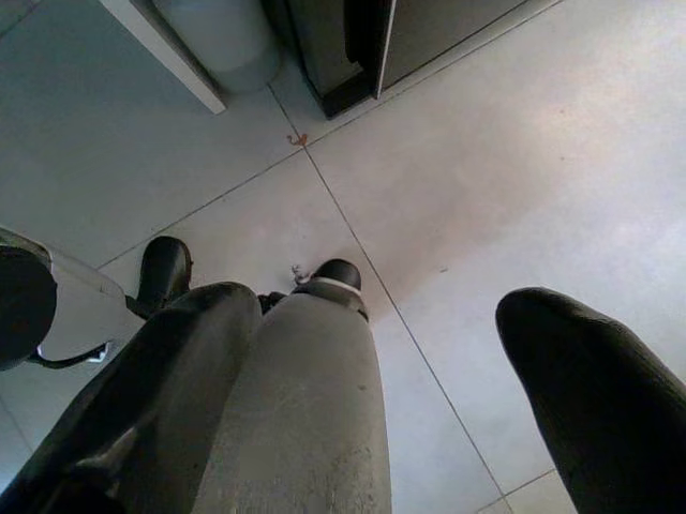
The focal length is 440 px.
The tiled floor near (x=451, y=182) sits 596 millimeters from the camera.
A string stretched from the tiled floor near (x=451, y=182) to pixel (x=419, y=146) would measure 67 millimeters.
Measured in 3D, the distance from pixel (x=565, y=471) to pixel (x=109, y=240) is 679 millimeters.
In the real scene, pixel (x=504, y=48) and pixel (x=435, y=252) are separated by 297 millimeters, point to point.
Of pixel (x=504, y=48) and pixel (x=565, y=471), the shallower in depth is pixel (x=565, y=471).
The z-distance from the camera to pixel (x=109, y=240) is 637 millimeters.
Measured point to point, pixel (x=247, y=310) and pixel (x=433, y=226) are 524 millimeters apart.
